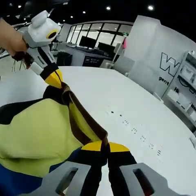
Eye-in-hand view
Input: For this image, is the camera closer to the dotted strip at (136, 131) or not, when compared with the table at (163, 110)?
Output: Yes.
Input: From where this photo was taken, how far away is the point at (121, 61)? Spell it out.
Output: Two hundred sixteen centimetres.
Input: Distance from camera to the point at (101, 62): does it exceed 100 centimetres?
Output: Yes.
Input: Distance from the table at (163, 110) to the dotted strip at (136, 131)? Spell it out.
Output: Forty-two centimetres.
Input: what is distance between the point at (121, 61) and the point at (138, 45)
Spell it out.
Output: Sixty-nine centimetres.
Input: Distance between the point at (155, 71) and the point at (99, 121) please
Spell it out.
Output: One hundred thirty-two centimetres.
